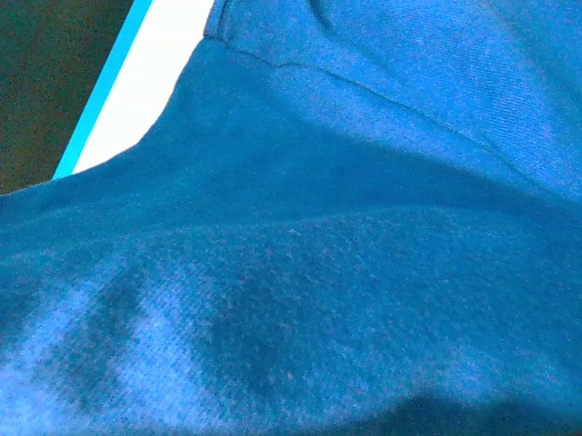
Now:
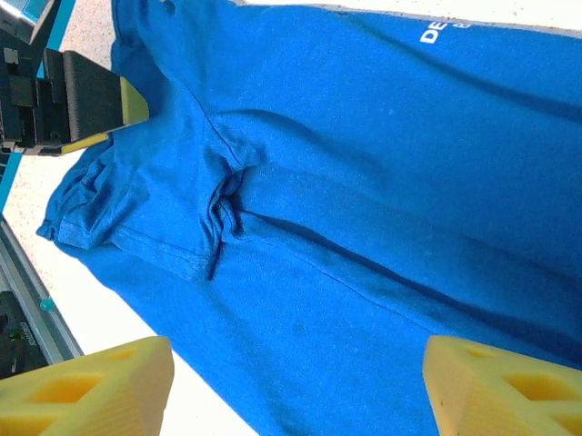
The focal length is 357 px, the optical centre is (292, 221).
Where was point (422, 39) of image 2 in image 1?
out of view
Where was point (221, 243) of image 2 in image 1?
out of view
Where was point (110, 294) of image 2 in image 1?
out of view
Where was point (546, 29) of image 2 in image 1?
out of view
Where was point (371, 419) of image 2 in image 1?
out of view
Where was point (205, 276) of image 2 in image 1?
out of view
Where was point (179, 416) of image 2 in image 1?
out of view
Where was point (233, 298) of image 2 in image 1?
out of view
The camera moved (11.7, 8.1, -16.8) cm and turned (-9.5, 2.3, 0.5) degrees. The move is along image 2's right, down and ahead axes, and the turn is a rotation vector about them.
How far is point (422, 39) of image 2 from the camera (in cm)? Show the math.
Match in image 1: out of view, so can't triangulate
Depth by eye ≈ 16.6 cm
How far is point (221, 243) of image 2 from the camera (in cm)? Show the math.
Match in image 1: out of view, so can't triangulate
Depth by eye ≈ 23.3 cm
